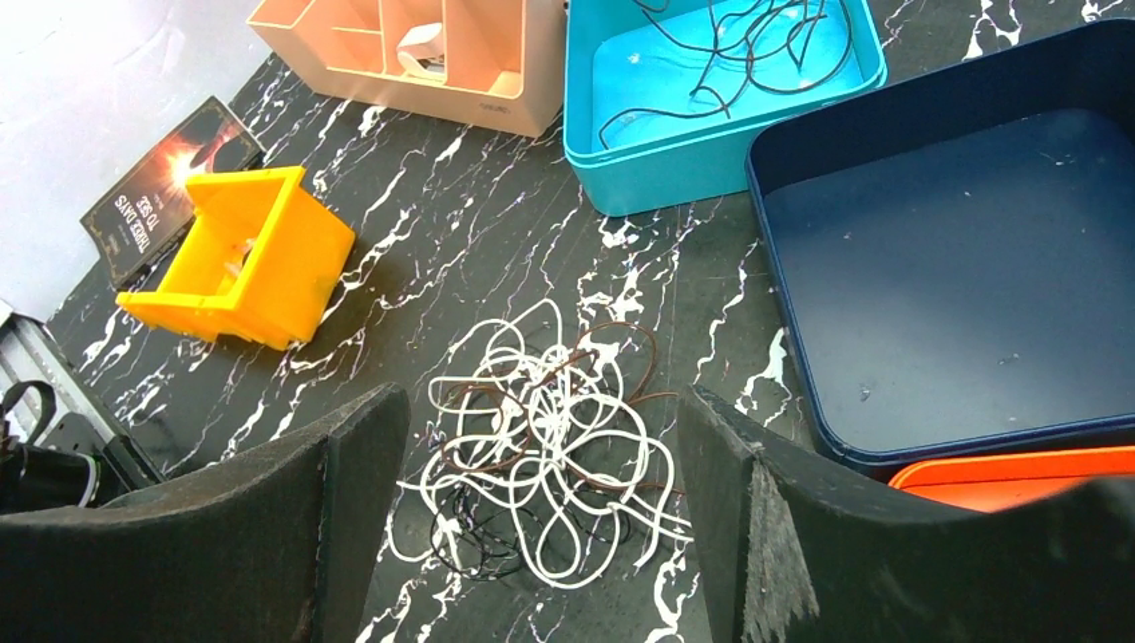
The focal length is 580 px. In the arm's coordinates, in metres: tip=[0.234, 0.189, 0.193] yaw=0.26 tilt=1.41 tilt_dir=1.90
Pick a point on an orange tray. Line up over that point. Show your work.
Orange tray: at (991, 482)
Going straight down, the gripper lands at: (686, 524)
Gap right in the image ≈ 0.135 m
Gap up in the image ≈ 0.005 m
Image right, in the arm's axes = (cos(yaw), sin(yaw)) = (cos(0.26), sin(0.26)) = (0.966, 0.257)
Image up, in the arm's axes = (-sin(yaw), cos(yaw)) = (-0.257, 0.966)
Move = gap right × image right + gap up × image up = 0.135 × (0.966, 0.257) + 0.005 × (-0.257, 0.966) = (0.129, 0.040) m
New position = tip + move = (0.234, 0.189) + (0.129, 0.040) = (0.363, 0.229) m
Length of the move = √(0.129² + 0.040²) = 0.135 m
Lined up to begin with (within 0.02 m)? 0.135 ≥ 0.02, so no
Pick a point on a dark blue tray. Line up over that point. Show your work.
Dark blue tray: at (944, 190)
Going straight down, the gripper lands at: (686, 524)
Gap right in the image ≈ 0.162 m
Gap up in the image ≈ 0.161 m
Image right, in the arm's axes = (cos(yaw), sin(yaw)) = (cos(0.26), sin(0.26)) = (0.966, 0.257)
Image up, in the arm's axes = (-sin(yaw), cos(yaw)) = (-0.257, 0.966)
Move = gap right × image right + gap up × image up = 0.162 × (0.966, 0.257) + 0.161 × (-0.257, 0.966) = (0.115, 0.197) m
New position = tip + move = (0.234, 0.189) + (0.115, 0.197) = (0.349, 0.386) m
Length of the move = √(0.115² + 0.197²) = 0.228 m
Lined up to begin with (within 0.02 m)? 0.228 ≥ 0.02, so no
